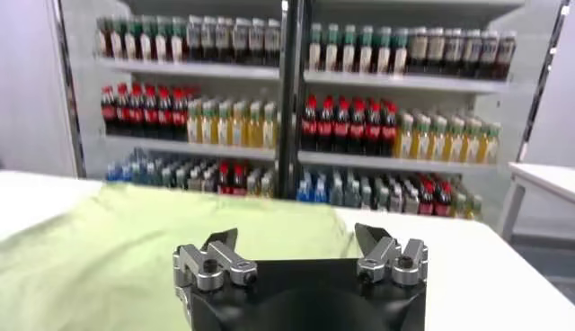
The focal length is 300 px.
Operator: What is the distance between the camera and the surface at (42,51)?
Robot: It's roughly 196.1cm from the lens.
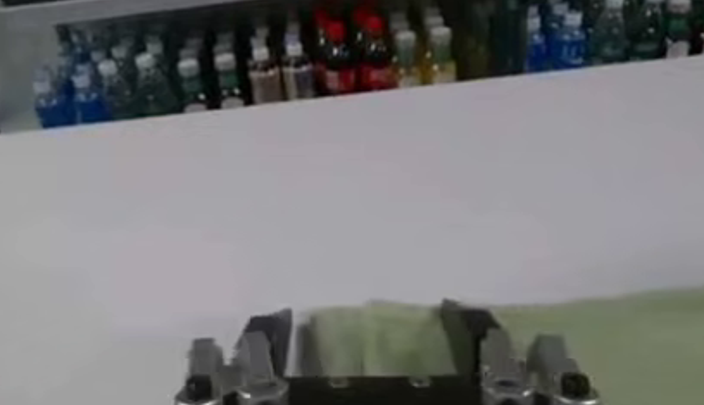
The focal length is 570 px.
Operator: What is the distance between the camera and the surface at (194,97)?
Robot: It's roughly 111.9cm from the lens.
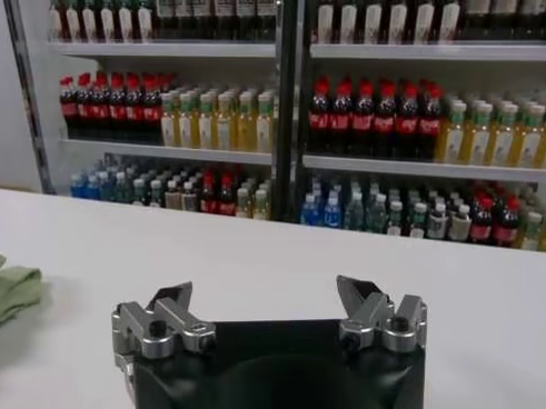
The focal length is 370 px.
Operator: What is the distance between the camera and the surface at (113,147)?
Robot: It's roughly 136.3cm from the lens.
